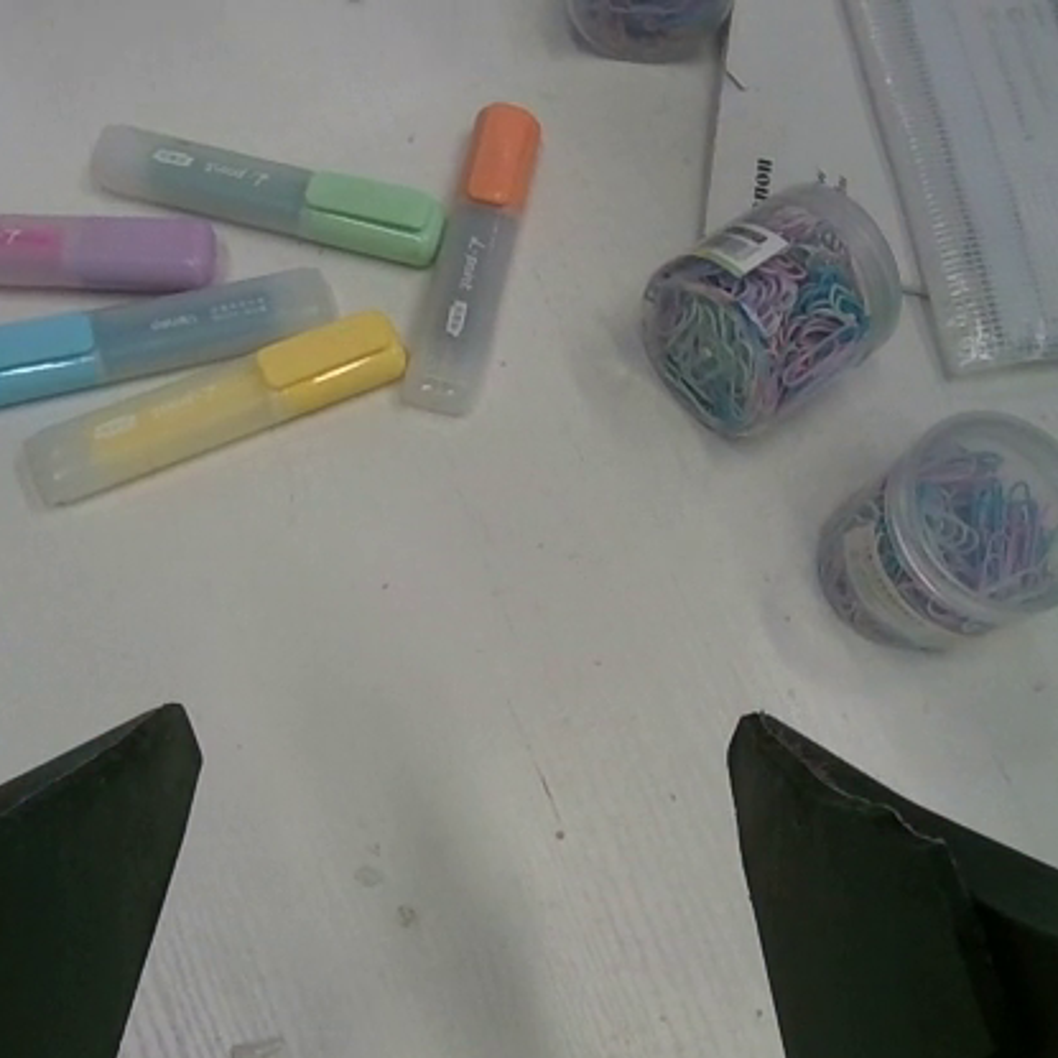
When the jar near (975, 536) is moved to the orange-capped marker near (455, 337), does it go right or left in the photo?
left
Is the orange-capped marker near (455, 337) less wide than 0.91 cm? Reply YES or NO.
NO.
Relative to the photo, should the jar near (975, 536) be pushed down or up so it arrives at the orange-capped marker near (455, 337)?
up
